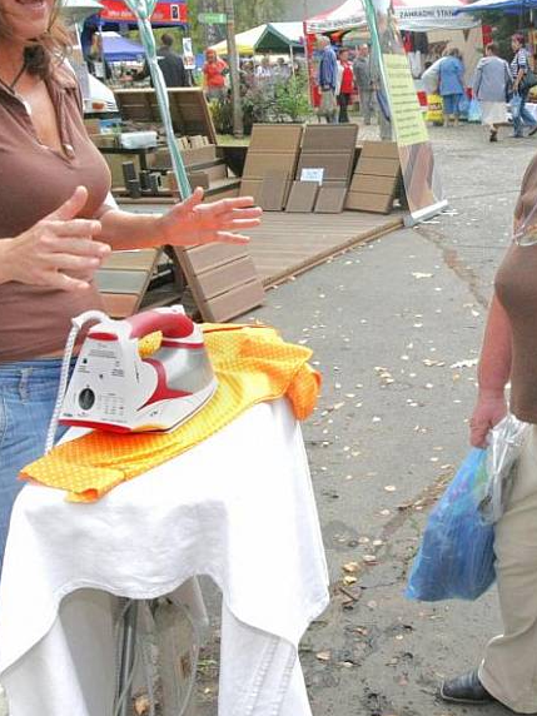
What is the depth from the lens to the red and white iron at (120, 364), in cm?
154.5
